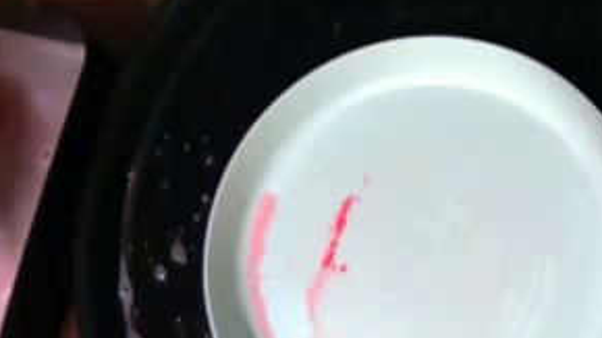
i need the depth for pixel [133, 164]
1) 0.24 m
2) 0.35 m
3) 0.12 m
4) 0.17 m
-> 2
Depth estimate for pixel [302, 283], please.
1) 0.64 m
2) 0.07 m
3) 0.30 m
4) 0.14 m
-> 3
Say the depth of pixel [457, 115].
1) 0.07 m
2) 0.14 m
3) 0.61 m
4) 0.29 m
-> 4
